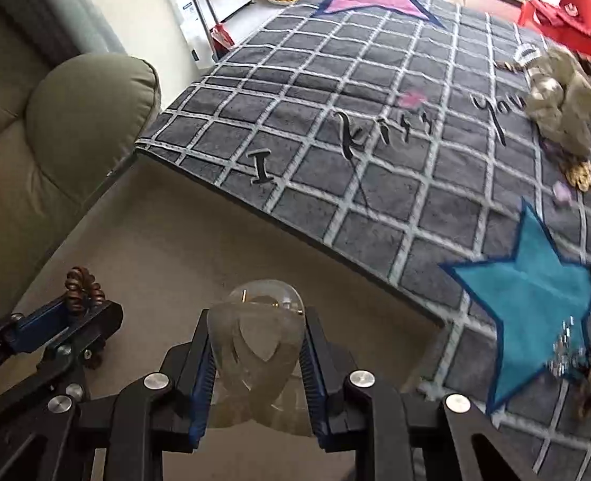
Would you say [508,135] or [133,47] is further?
[133,47]

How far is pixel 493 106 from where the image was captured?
0.225 meters

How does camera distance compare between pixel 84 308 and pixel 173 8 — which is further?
pixel 173 8

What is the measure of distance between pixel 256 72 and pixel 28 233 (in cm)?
40.2

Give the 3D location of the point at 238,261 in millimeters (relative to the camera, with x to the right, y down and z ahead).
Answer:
(-31, 12, 178)

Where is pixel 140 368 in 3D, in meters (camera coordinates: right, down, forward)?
(-0.085, 0.073, 0.157)

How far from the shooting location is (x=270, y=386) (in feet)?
0.333

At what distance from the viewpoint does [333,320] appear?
155 mm

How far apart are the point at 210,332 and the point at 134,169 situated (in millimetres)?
149

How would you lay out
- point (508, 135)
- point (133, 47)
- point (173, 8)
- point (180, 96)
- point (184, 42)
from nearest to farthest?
1. point (508, 135)
2. point (180, 96)
3. point (133, 47)
4. point (173, 8)
5. point (184, 42)

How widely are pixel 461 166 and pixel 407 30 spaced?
203mm

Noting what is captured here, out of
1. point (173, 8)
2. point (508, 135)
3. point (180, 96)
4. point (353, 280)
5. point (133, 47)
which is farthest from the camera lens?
point (173, 8)

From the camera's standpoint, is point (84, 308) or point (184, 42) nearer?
point (84, 308)

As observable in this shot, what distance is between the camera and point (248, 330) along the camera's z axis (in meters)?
0.106

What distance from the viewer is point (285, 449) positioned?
0.133 meters

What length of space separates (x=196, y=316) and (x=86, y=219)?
0.342 feet

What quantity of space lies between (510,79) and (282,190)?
262mm

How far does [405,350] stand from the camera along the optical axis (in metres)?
0.146

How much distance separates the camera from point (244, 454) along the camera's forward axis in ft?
0.436

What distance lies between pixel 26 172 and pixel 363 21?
0.542 m

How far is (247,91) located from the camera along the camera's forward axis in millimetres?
261

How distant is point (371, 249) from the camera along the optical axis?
18.0 centimetres

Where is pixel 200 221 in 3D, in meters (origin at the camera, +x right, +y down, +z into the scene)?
(-0.056, -0.011, 0.187)
